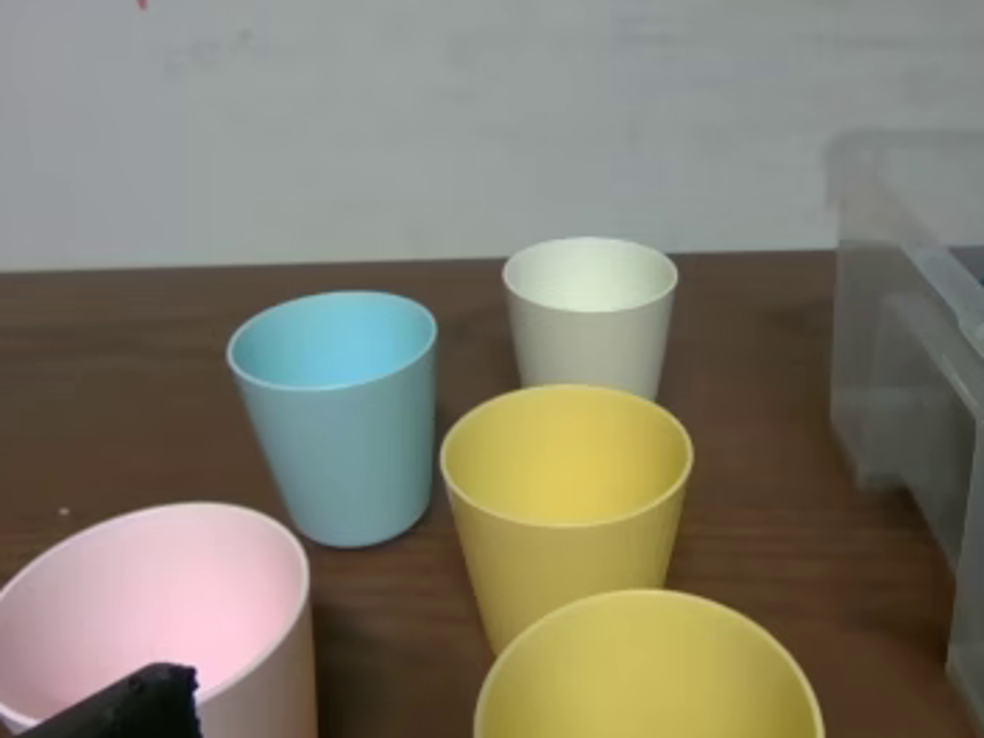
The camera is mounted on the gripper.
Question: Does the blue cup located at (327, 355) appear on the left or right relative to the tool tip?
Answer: Left

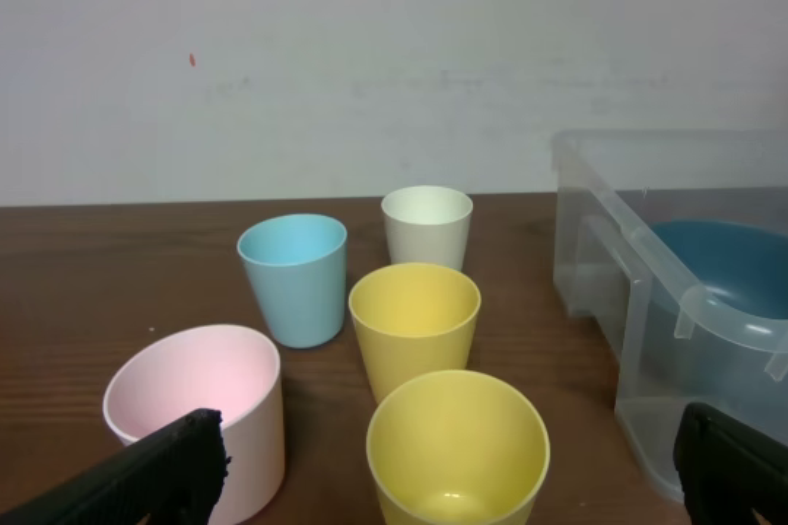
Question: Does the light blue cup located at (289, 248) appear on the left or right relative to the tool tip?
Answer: Left

